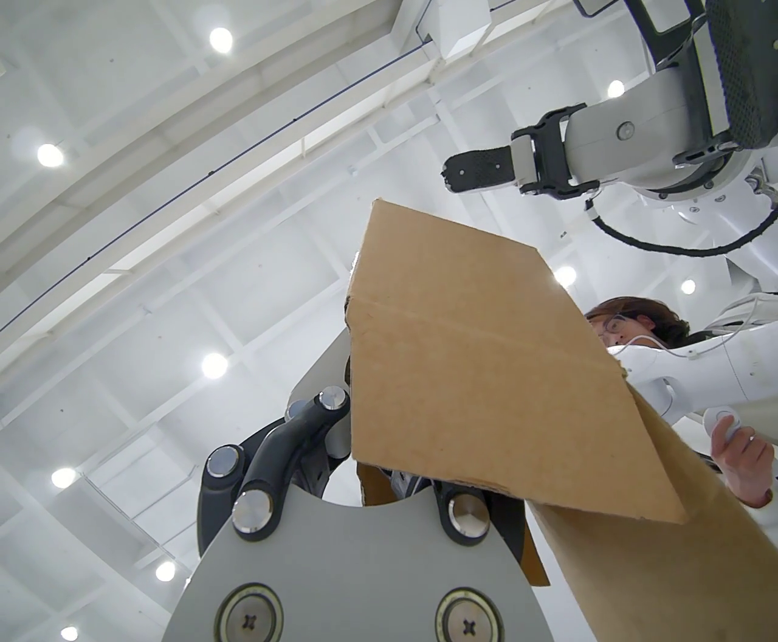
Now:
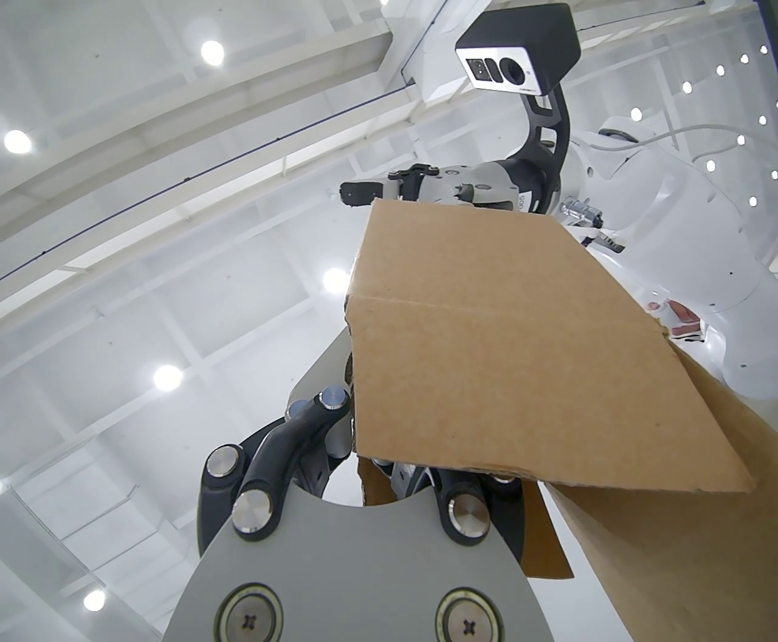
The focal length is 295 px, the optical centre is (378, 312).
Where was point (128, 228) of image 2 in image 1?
[162, 226]
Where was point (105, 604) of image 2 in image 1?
[175, 574]
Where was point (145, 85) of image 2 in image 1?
[160, 82]
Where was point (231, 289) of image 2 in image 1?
[265, 277]
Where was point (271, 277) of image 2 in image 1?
[301, 262]
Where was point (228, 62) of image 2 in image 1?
[237, 48]
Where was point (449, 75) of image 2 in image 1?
[468, 25]
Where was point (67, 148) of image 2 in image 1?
[95, 154]
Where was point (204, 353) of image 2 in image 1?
[245, 340]
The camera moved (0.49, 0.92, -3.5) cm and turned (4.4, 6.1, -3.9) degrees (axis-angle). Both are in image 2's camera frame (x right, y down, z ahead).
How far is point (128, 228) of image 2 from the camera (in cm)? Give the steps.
In image 1: (162, 226)
Lens distortion: too large to triangulate
Depth ≈ 286.3 cm
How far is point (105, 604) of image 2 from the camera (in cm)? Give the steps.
In image 1: (175, 574)
Lens distortion: too large to triangulate
Depth ≈ 337.5 cm
